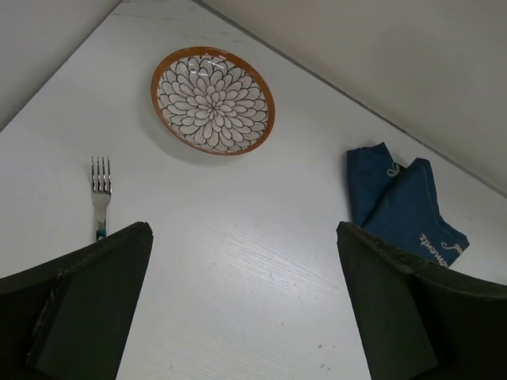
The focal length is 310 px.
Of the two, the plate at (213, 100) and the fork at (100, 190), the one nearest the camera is the fork.
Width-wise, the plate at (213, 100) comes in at 8 inches.
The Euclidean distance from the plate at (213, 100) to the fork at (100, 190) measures 9 inches.
